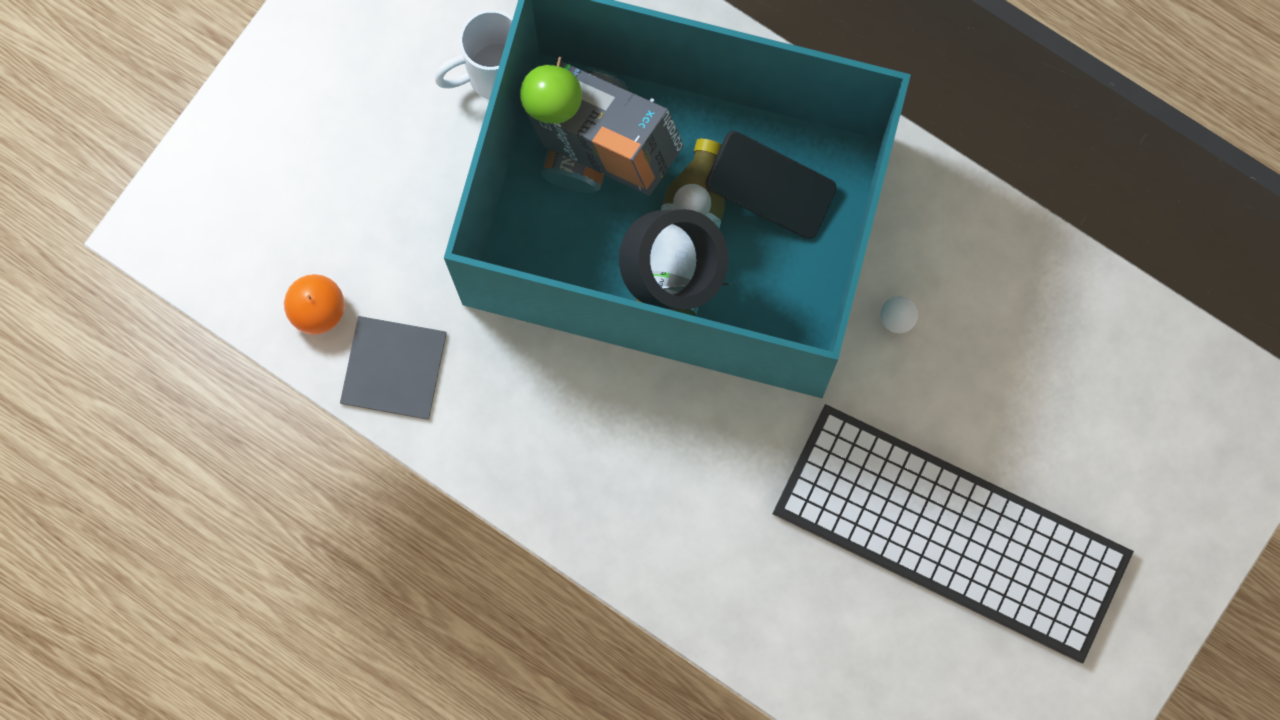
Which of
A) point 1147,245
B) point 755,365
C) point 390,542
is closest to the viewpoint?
point 755,365

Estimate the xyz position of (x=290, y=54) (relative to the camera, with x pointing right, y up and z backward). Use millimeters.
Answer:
(-385, 337, -2520)

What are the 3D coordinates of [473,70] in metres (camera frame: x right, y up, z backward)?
(-0.177, 0.307, -2.424)

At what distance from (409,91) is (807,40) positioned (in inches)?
21.72

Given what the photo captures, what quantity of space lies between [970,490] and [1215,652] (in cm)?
89.4

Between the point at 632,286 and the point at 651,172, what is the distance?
0.394 feet

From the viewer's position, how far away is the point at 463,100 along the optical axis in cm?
250.8

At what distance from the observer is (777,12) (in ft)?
9.118

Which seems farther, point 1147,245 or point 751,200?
point 1147,245

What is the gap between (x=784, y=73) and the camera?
2360 mm

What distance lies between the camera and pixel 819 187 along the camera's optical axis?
8.068 ft

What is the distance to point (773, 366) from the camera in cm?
234.3

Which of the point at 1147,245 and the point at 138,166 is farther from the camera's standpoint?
the point at 138,166

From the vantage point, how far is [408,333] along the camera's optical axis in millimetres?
2453

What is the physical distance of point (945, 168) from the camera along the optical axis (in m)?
2.489

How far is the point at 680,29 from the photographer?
2.312 meters

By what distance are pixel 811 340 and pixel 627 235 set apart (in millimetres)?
253
